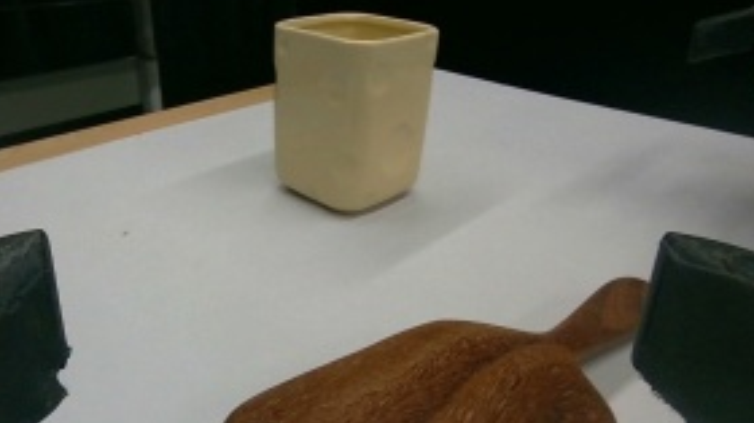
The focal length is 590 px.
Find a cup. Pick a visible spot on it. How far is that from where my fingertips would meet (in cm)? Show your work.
Where the fingertips would meet: pixel (359, 285), depth ≈ 11.2 cm
Cup: pixel (356, 111), depth ≈ 33.9 cm
Forward = object depth - fingertip depth = 33.9 - 11.2 = 22.7 cm
Right of the fingertips ≈ 1.9 cm
Down from the fingertips ≈ -9.7 cm
Distance = √(forward² + right² + down²) = √(22.7² + 1.9² + (-9.7)²) = 24.8 cm
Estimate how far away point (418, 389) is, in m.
0.183
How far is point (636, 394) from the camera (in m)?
0.252
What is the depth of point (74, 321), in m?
0.283
